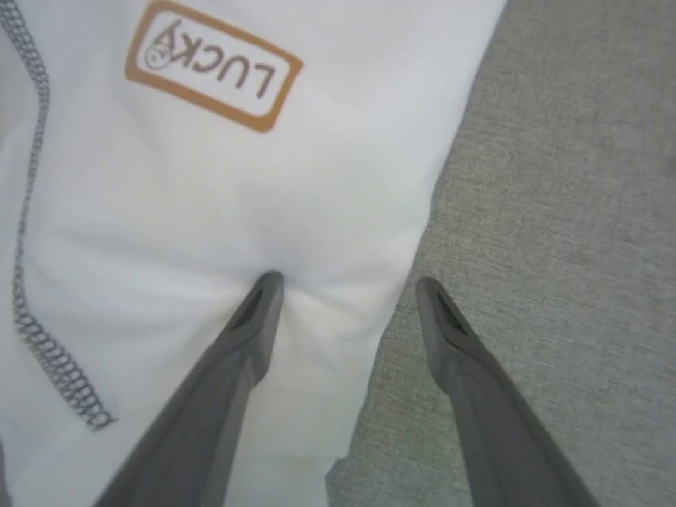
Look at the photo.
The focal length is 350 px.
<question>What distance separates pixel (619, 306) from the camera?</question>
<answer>11.6 cm</answer>
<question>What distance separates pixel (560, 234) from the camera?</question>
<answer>11.9 cm</answer>
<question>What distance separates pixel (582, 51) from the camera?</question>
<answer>12.3 cm</answer>
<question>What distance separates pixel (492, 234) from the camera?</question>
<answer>11.9 cm</answer>
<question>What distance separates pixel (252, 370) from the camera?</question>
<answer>8.0 cm</answer>
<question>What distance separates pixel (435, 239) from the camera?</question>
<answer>12.0 cm</answer>
